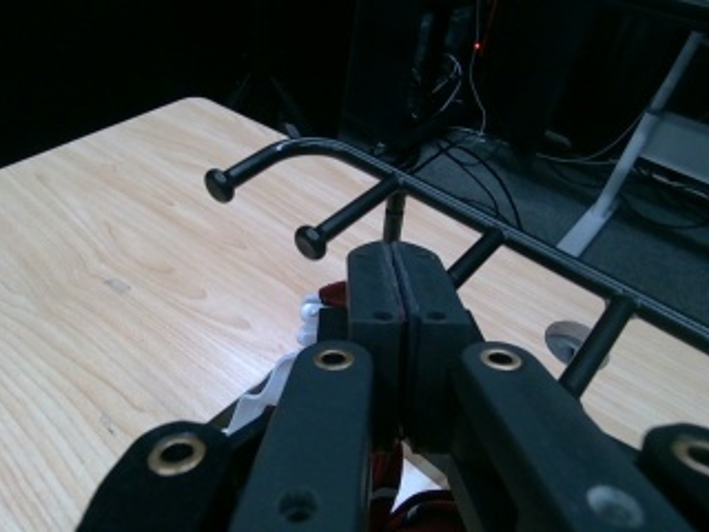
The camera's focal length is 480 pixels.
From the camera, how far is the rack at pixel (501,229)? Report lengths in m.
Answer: 0.165 m.
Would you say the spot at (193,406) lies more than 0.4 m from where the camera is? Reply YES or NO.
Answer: NO.
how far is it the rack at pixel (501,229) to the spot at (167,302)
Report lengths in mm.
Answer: 294 mm.
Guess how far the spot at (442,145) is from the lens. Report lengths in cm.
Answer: 184.8 cm.
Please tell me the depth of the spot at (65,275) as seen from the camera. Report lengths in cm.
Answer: 39.0 cm.
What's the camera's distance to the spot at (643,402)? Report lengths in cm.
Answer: 34.3 cm.
